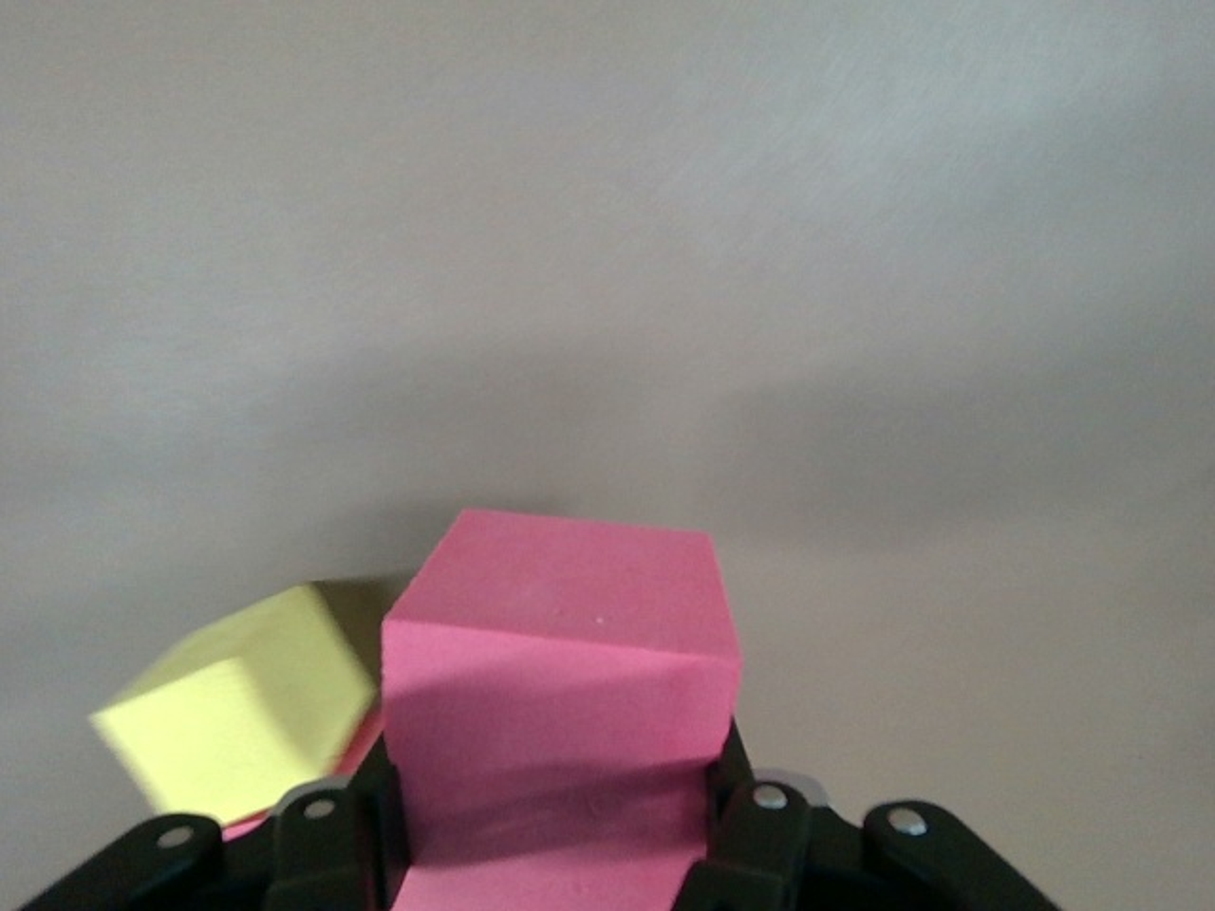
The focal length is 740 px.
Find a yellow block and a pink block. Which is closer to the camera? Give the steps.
Yellow block: at (251, 710), depth ≈ 25.3 cm
Pink block: at (562, 665), depth ≈ 12.0 cm
Compare the depths: 12.0 < 25.3
Closer to the camera: pink block
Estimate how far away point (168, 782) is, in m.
0.26
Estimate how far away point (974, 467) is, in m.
0.29
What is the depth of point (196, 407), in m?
0.29
